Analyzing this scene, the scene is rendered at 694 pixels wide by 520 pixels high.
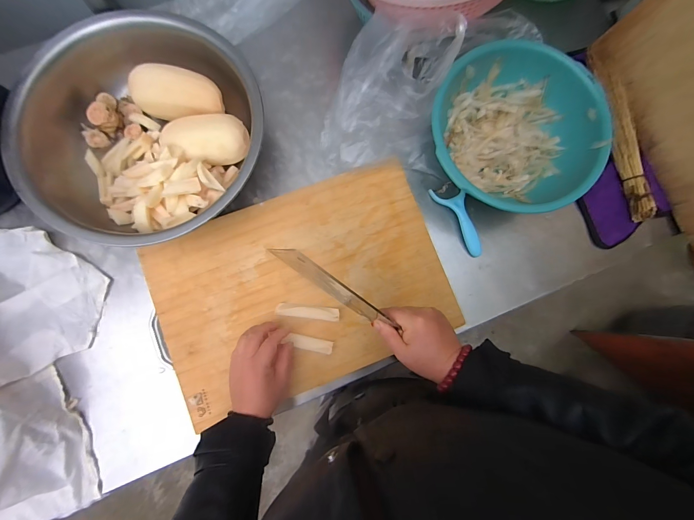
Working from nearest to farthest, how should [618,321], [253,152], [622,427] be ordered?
1. [622,427]
2. [253,152]
3. [618,321]

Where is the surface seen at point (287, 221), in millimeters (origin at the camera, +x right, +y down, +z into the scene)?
(-103, -66, 526)

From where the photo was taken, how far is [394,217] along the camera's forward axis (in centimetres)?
53.7

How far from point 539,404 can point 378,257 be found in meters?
0.305

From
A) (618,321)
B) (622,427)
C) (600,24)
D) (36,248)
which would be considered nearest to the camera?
(622,427)

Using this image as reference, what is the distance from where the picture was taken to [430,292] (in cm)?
52.2

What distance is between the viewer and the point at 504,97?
0.569 meters

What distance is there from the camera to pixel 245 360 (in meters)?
0.426

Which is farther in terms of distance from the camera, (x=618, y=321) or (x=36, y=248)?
(x=618, y=321)

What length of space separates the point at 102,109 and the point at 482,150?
0.674 meters

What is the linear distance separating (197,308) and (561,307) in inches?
56.25

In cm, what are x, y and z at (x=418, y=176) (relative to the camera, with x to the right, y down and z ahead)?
(13.5, -15.8, 57.9)

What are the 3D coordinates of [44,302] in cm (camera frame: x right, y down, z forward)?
(-49.9, 7.0, 50.6)

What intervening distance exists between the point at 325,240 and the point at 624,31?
680 mm

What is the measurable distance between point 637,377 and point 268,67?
1.670 meters

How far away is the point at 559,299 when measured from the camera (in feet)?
4.323

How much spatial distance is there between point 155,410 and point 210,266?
0.915 ft

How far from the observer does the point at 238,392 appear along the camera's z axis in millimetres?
431

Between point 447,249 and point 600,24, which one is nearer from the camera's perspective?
point 447,249

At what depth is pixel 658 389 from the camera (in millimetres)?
1164

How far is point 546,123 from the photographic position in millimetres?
568

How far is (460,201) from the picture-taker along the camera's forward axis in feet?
1.802

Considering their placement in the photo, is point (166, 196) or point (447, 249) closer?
point (166, 196)
